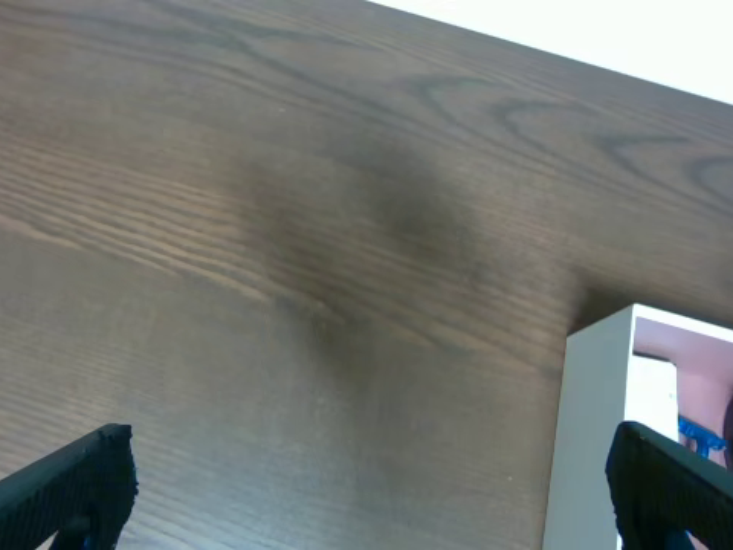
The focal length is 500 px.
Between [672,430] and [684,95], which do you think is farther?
[684,95]

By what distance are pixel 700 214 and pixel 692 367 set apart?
0.163m

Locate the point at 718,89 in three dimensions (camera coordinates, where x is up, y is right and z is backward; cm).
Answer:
(19.8, 37.6, -52.8)

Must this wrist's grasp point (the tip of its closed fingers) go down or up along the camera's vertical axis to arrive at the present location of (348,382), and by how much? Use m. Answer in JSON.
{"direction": "down", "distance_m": 0.048}

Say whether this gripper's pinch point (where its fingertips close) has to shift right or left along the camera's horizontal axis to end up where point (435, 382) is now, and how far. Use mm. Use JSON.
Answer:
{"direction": "right", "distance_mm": 56}

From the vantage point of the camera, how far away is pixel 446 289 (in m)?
0.418

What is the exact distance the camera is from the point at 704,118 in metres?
0.524

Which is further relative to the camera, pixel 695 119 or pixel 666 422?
pixel 695 119

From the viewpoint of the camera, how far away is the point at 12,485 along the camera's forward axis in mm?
70

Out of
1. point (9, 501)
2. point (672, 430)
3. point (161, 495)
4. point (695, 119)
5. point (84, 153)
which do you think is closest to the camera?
point (9, 501)

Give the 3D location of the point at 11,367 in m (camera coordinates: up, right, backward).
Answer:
(-0.067, -0.259, -0.355)

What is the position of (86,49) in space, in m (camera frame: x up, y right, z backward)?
(0.214, -0.267, -0.465)

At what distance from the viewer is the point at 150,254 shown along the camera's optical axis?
398 mm

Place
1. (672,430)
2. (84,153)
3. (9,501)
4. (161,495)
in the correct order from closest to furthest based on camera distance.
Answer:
(9,501) → (161,495) → (672,430) → (84,153)

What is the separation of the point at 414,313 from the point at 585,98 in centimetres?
30.6

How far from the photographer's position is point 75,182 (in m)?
0.414

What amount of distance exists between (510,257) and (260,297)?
218 mm

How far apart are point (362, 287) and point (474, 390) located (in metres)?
0.120

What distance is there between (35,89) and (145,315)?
0.808 feet

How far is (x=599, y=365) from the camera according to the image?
0.350 m

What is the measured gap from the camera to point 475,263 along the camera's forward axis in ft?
1.410

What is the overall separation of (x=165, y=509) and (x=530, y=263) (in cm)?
34.3

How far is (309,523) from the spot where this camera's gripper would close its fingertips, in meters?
0.285

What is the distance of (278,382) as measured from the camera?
1.225ft

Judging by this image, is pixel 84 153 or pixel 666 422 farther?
pixel 84 153

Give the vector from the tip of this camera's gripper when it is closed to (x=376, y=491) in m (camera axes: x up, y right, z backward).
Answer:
(-0.121, 0.009, -0.259)

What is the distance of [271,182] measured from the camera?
17.12 inches
